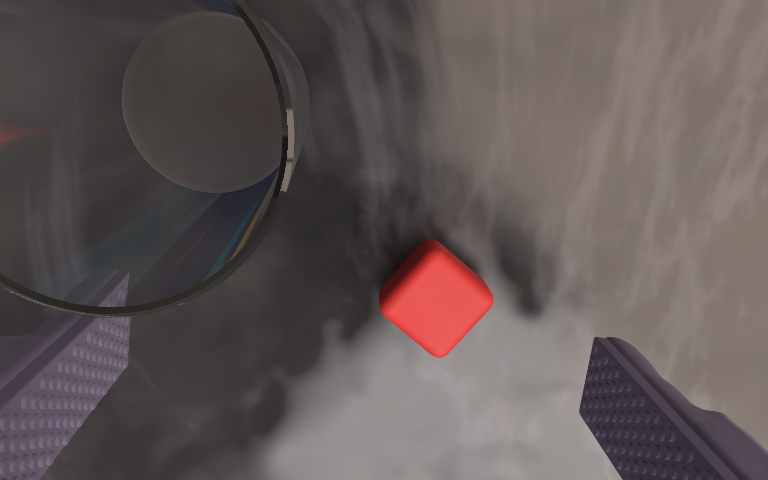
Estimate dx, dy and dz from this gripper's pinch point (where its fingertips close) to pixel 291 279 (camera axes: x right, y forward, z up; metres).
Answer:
(-0.025, 0.038, 0.018)

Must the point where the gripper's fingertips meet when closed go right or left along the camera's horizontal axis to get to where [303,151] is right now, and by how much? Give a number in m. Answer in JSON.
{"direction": "left", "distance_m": 0.020}

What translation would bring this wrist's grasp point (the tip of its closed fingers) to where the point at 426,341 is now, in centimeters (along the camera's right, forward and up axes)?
(1.9, 2.4, -0.1)

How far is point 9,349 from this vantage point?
0.482ft

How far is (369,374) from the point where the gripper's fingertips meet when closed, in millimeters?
49

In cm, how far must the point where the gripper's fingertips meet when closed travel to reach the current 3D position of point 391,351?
4.6

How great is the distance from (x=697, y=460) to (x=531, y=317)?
0.354ft

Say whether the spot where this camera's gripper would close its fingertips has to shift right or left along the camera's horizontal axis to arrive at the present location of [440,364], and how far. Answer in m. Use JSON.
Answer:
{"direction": "right", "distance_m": 0.026}

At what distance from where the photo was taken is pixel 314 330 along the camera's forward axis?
0.248 meters

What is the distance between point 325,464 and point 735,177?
0.171m

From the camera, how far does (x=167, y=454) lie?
0.256 m

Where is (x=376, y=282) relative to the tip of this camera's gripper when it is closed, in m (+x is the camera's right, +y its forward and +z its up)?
(0.003, 0.039, 0.017)

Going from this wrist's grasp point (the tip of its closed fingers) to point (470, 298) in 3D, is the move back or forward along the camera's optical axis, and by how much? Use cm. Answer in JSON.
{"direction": "forward", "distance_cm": 2.1}

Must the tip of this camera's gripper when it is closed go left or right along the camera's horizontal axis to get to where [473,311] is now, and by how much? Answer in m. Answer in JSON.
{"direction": "right", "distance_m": 0.034}

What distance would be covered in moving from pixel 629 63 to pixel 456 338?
0.103 metres

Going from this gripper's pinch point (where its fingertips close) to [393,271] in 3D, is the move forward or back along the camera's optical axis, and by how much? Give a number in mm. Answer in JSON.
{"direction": "forward", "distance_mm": 39}

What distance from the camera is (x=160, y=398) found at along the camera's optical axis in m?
0.252

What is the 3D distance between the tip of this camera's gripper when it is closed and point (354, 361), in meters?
0.047

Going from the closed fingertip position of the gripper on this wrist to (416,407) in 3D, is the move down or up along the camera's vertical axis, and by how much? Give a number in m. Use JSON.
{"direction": "down", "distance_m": 0.028}

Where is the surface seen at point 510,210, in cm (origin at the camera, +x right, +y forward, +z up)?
(4.2, 24.1, 1.0)
